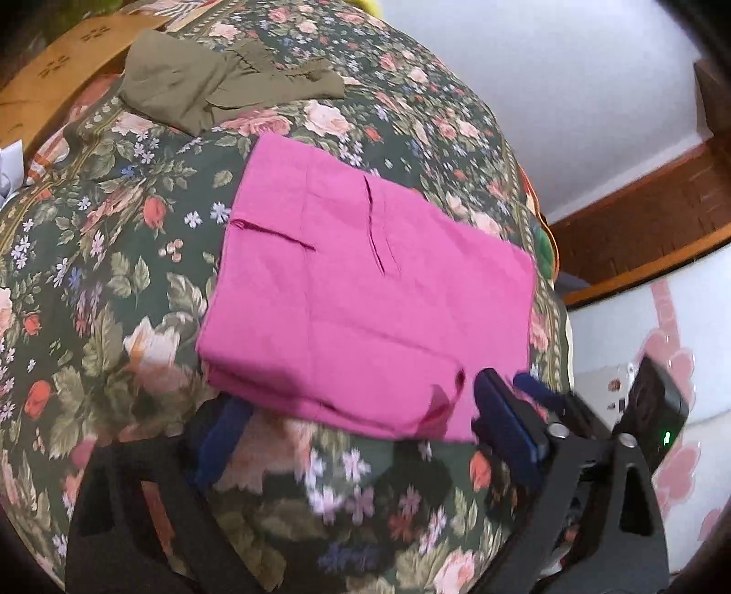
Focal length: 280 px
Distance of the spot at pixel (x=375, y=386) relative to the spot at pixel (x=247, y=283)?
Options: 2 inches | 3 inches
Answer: 3 inches
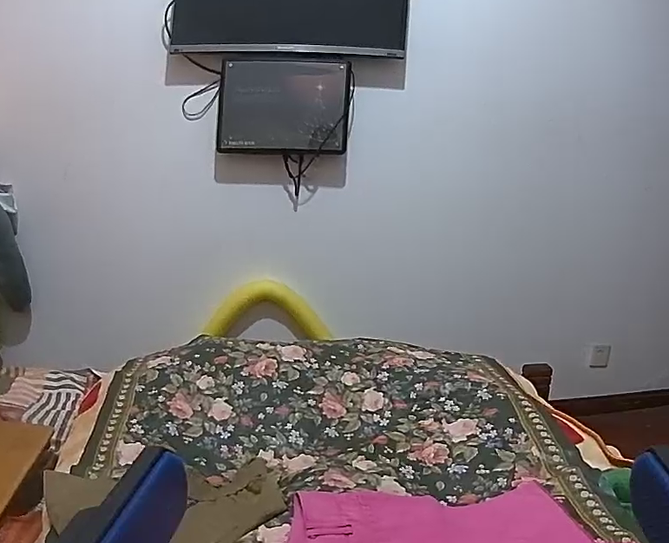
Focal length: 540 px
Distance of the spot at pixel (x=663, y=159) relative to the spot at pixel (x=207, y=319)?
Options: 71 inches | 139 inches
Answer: 71 inches
